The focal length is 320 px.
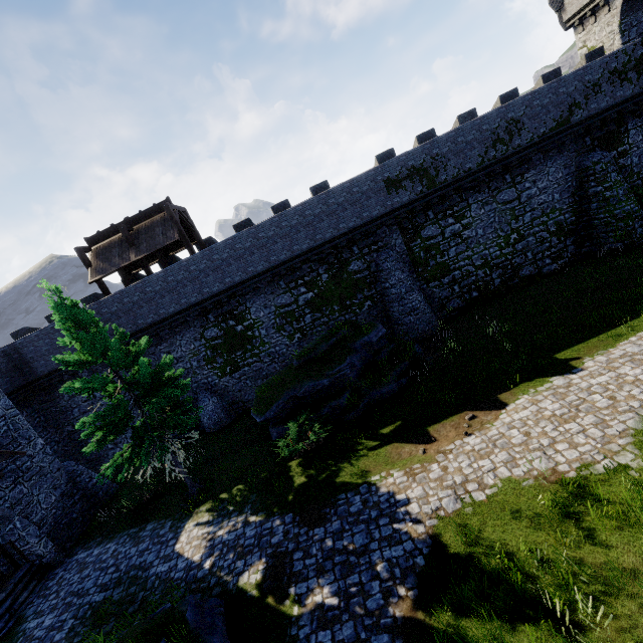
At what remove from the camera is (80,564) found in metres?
14.1

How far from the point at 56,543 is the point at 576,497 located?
21.5 meters

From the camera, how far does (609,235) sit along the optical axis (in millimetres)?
18984

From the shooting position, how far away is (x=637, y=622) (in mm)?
5504

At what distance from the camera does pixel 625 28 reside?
20469mm

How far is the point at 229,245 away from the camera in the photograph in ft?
61.8

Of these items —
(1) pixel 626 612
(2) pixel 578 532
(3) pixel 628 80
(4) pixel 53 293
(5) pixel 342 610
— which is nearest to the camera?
(1) pixel 626 612

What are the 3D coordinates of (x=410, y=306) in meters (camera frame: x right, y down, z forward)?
(5.33, -0.87, 19.28)

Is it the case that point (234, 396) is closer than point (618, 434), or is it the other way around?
point (618, 434)

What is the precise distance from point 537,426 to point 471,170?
581 inches

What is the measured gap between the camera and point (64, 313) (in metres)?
11.9

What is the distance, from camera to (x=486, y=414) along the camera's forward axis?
11.8 meters

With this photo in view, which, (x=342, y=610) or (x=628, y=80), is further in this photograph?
(x=628, y=80)

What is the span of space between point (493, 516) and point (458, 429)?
141 inches

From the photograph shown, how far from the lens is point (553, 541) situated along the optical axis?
7273mm

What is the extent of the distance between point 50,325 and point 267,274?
44.1 ft

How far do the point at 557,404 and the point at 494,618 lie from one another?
690cm

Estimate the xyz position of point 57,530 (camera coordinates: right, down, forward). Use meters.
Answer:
(-13.00, 10.33, 15.85)

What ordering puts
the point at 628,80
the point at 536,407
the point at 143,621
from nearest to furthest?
1. the point at 143,621
2. the point at 536,407
3. the point at 628,80

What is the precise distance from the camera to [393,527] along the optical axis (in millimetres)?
9148

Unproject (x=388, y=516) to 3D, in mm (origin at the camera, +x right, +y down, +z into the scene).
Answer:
(1981, 5793, 9531)

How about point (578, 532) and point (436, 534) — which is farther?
point (436, 534)

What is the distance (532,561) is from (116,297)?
71.8 ft
